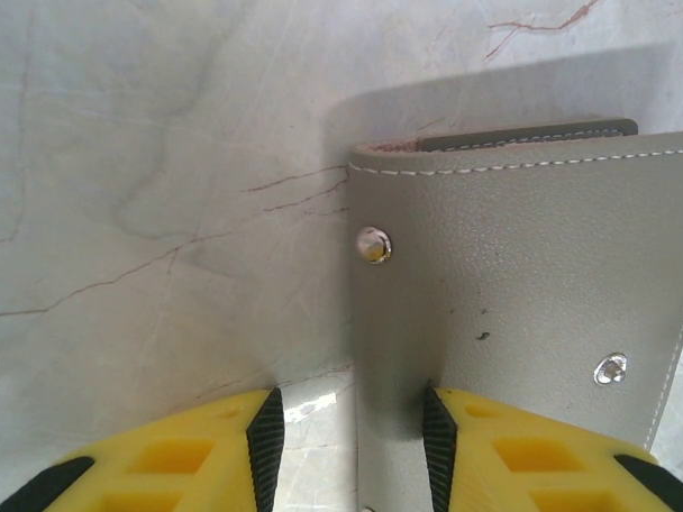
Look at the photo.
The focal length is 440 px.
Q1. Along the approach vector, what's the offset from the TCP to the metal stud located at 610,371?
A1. 0.5 inches in the pointing direction.

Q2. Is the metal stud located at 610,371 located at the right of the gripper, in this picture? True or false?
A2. true

